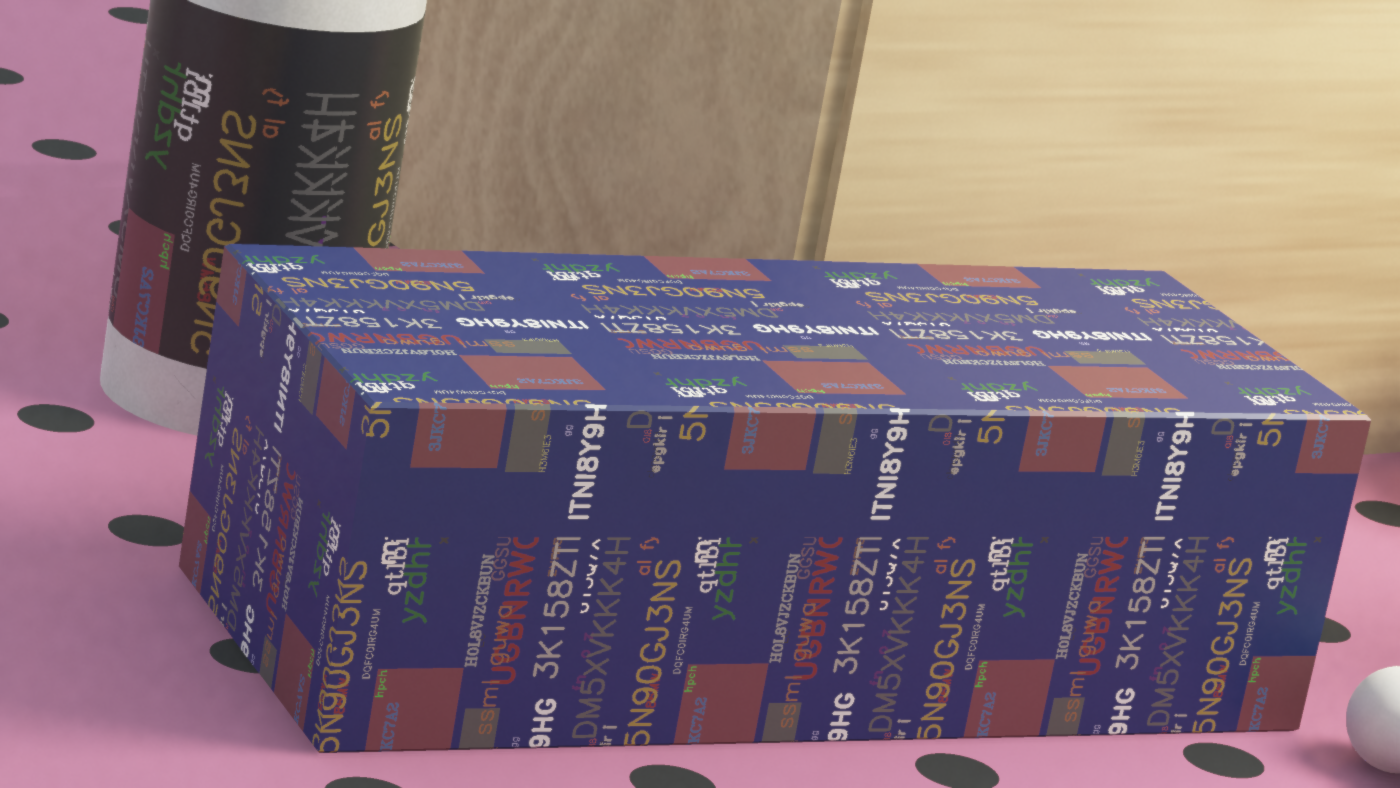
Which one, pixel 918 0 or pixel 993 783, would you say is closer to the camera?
pixel 993 783

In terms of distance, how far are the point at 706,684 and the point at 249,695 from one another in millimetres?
84

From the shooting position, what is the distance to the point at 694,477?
81.4cm

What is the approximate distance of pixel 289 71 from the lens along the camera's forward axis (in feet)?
3.011

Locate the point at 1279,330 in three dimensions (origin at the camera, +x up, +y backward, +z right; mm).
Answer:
(15, -1033, 132)

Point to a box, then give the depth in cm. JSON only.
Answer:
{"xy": [756, 500], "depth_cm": 82.1}

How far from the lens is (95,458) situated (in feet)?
3.025

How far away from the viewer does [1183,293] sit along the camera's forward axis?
3.040 feet

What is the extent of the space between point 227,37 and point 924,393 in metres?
0.174

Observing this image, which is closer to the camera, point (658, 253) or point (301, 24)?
point (301, 24)

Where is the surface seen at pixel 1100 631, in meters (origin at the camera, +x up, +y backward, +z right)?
(-0.045, -0.864, 0.077)

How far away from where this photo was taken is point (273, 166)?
92.4cm

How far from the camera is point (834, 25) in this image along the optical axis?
935 mm

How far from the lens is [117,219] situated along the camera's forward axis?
1.070 m

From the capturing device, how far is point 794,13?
3.107 feet

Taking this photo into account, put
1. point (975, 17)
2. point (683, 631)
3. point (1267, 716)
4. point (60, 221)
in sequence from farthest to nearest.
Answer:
point (60, 221), point (975, 17), point (1267, 716), point (683, 631)

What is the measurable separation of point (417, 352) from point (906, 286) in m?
0.128

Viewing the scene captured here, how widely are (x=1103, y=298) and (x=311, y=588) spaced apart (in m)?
0.192
